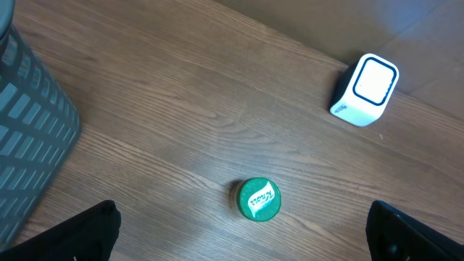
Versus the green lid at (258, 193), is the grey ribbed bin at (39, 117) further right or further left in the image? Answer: Left
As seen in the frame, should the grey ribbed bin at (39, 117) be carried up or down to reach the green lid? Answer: Down
